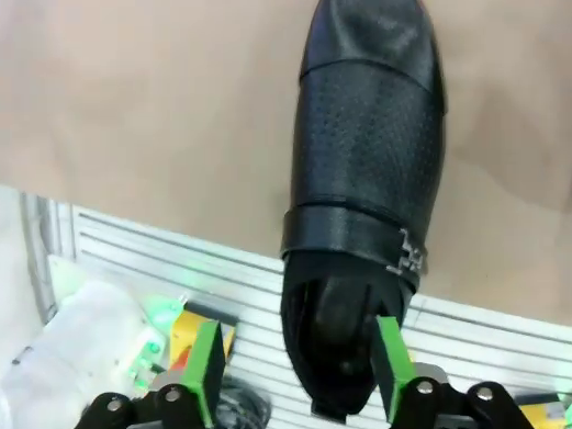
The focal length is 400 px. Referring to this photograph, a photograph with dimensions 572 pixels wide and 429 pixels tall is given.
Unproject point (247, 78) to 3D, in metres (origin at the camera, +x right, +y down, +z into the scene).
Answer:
(-0.026, -0.090, 0.253)

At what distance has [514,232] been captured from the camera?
0.251 m

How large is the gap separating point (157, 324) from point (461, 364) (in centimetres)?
42.4

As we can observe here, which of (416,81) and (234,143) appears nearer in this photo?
(416,81)

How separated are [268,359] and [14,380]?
0.339 meters

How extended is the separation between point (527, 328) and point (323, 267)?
38.9cm

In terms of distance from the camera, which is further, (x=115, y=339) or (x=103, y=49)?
(x=115, y=339)

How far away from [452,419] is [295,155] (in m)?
0.156

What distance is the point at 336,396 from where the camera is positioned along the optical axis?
215mm

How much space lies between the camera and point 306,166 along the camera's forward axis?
0.203m

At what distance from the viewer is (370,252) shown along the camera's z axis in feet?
0.610

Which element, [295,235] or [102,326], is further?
[102,326]

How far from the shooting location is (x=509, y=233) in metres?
0.252

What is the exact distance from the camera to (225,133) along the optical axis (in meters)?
0.272

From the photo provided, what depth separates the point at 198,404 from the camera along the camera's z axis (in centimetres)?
10.2

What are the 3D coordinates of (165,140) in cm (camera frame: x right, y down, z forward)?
(-9.0, -5.5, 28.5)

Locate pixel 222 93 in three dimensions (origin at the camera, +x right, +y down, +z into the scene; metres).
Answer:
(-0.043, -0.082, 0.262)

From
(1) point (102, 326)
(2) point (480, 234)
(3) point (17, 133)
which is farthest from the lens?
(1) point (102, 326)

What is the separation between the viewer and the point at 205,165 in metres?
0.285

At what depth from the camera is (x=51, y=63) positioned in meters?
0.279

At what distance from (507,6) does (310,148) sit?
157mm

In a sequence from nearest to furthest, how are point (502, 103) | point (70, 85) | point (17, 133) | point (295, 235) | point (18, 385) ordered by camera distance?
1. point (295, 235)
2. point (502, 103)
3. point (70, 85)
4. point (17, 133)
5. point (18, 385)

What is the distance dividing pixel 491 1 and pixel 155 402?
0.264 m
